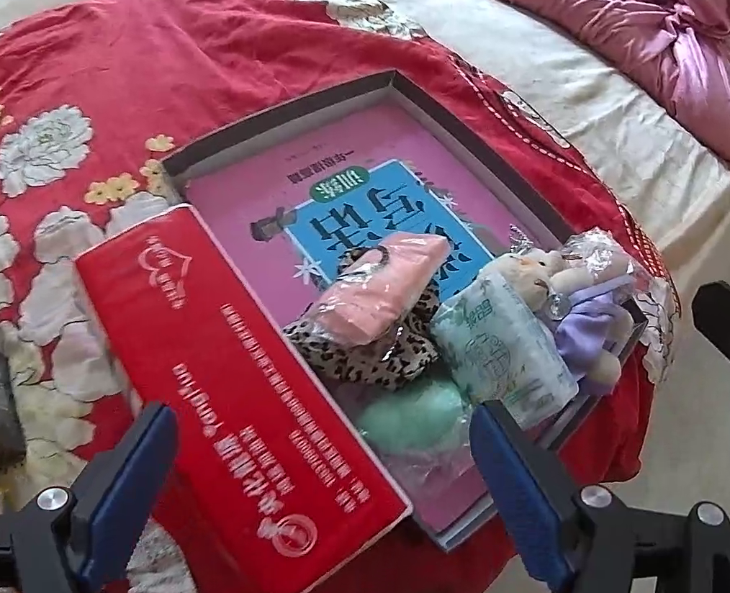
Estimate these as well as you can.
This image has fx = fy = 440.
Q: Of the spot at (586, 297) and the spot at (448, 216), which one is farther from the camera?
A: the spot at (448, 216)
Q: Work out how far the spot at (463, 227) is from the spot at (285, 361).
A: 0.199 m
Q: Please compute the straight-line distance between the spot at (586, 297) and the spot at (448, 216).
A: 0.135 m
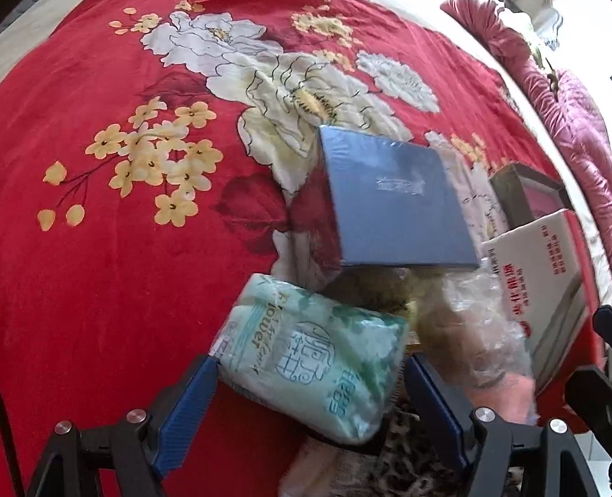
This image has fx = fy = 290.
Q: Of the spot at (418, 336) and the spot at (381, 392), which one is farther from the camera?
A: the spot at (418, 336)
Q: Work out how far the spot at (381, 392) is from the spot at (94, 122).
A: 0.227 m
Q: Please compute the straight-line distance between the spot at (535, 140) and the spot at (311, 107).
A: 0.445 m
